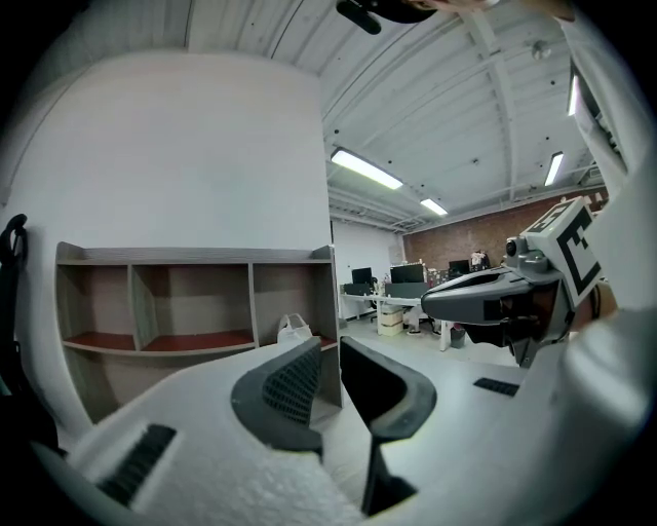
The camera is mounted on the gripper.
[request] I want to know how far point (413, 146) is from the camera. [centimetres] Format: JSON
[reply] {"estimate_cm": 171.0}
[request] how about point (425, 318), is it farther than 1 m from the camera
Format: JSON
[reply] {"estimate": true}
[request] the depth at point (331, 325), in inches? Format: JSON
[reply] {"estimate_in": 19.9}
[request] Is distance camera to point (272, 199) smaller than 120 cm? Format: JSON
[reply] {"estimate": true}
